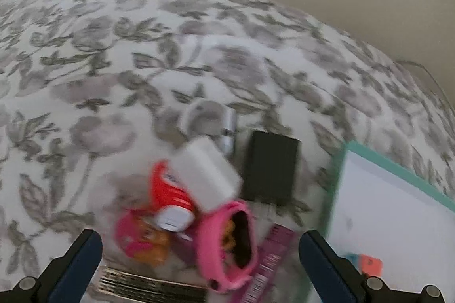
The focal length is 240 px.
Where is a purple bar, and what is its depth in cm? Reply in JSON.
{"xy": [261, 271], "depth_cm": 16.5}
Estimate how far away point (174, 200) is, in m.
0.147
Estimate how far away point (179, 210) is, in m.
0.143
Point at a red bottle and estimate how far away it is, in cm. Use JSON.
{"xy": [170, 197], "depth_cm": 14.9}
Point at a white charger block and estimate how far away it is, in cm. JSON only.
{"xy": [208, 173], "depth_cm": 14.8}
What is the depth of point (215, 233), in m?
0.145
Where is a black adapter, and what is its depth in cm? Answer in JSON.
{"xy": [273, 169], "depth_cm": 17.9}
